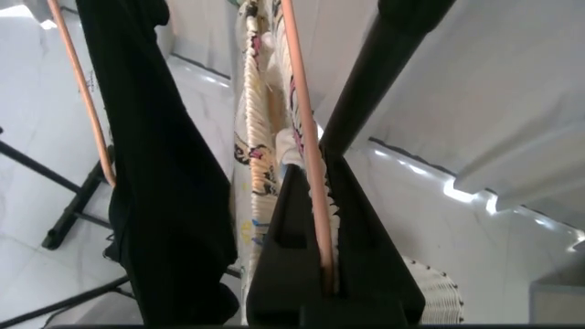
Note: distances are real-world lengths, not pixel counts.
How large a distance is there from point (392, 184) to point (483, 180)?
349 mm

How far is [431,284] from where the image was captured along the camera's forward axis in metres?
0.735

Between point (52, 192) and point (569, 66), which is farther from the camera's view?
point (52, 192)

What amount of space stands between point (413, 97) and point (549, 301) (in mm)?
921

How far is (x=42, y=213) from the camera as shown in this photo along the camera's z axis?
104.6 cm

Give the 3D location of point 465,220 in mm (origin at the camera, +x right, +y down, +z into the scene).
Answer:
(739, 233, 1230)

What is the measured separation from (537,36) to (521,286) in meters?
0.982

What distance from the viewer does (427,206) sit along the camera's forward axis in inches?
48.68

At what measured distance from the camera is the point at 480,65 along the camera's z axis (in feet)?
2.629

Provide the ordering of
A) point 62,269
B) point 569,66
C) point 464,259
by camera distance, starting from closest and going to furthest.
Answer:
point 569,66, point 62,269, point 464,259

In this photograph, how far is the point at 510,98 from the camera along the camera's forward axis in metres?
0.849

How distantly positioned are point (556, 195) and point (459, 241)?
407 millimetres

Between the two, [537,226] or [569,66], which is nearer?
[569,66]

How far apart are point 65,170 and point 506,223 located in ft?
5.924

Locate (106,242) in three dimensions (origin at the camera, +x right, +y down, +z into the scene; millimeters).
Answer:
(-650, 274, 1036)

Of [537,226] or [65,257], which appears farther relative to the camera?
[537,226]

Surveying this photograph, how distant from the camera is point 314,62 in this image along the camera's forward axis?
1106 millimetres

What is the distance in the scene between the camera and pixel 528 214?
4.162 feet

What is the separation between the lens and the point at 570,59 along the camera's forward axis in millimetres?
696

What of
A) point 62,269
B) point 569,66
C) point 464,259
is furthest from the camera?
point 464,259

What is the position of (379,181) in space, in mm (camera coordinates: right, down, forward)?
(380, 68, 1251)

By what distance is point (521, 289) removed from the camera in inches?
45.41

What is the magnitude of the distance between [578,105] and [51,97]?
1.816 meters
